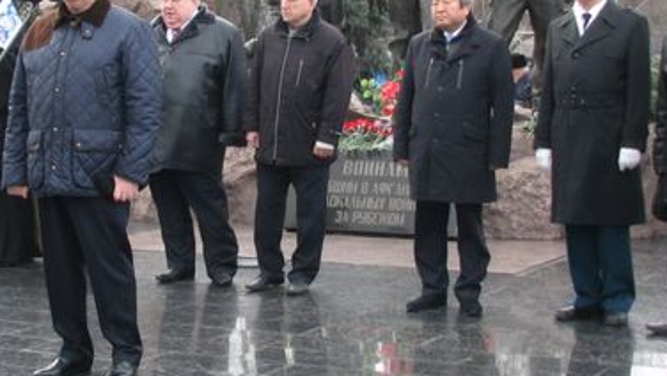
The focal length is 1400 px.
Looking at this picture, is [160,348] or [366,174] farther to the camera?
[366,174]

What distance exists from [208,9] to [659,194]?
336 cm

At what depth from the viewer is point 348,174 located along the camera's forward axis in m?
11.2

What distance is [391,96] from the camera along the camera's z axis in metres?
12.2

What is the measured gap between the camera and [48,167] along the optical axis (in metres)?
5.98

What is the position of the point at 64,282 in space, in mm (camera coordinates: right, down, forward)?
(-1207, 427, 6251)

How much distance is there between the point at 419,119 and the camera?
798cm

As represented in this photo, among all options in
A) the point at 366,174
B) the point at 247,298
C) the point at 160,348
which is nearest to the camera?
the point at 160,348

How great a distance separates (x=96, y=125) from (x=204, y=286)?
3.11 meters

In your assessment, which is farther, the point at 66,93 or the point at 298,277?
the point at 298,277

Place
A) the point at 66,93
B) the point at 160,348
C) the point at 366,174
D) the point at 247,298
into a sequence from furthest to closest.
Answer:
the point at 366,174 → the point at 247,298 → the point at 160,348 → the point at 66,93

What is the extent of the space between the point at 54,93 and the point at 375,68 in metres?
20.6

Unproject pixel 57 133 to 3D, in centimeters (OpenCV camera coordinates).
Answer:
(-119, -23, 598)

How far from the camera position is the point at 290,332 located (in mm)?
7431

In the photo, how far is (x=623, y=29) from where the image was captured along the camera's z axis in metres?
7.41

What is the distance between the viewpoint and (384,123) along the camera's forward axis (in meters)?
11.7

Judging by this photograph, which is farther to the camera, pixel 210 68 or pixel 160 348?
pixel 210 68

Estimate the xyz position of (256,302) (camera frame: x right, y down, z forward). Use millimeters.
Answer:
(-462, 683, 8366)

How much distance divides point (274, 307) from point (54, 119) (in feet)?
8.36

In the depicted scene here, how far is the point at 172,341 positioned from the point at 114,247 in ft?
4.02

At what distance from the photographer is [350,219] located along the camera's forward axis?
442 inches

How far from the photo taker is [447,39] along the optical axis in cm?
794

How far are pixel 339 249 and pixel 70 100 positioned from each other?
4.78 metres
